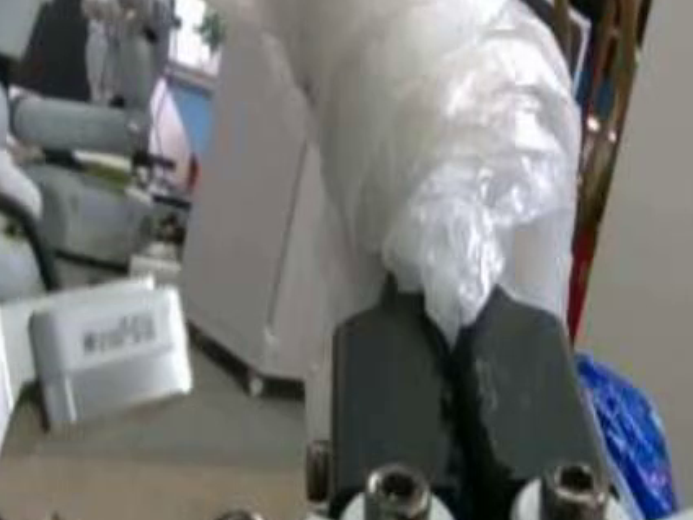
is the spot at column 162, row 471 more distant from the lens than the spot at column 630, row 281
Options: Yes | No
No

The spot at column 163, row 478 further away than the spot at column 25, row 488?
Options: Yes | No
Yes

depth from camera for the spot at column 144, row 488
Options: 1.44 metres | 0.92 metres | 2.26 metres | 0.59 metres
1.44 metres

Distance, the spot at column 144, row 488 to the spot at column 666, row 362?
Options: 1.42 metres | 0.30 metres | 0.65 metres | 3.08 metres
1.42 metres

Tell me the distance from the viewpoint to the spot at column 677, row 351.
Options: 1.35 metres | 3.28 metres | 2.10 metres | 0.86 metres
2.10 metres

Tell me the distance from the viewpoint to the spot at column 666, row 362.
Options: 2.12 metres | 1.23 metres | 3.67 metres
2.12 metres

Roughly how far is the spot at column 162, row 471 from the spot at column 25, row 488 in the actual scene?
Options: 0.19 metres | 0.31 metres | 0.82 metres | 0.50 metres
0.31 metres

